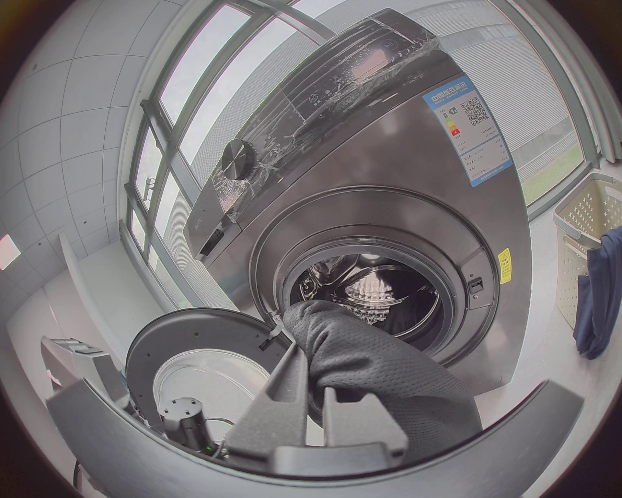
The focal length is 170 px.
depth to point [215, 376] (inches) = 10
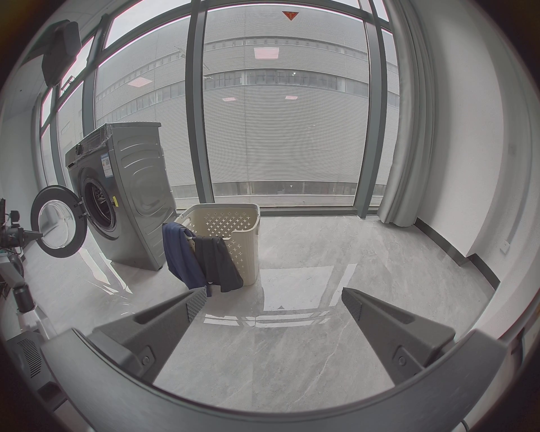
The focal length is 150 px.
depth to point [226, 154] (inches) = 46
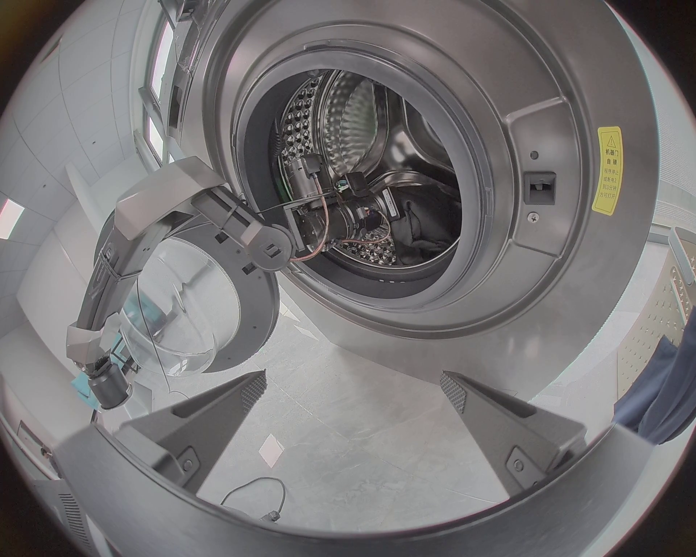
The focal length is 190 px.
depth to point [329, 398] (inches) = 20
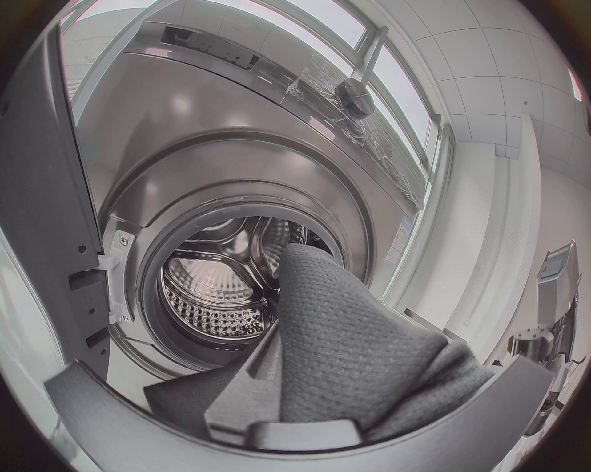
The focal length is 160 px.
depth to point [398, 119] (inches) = 49
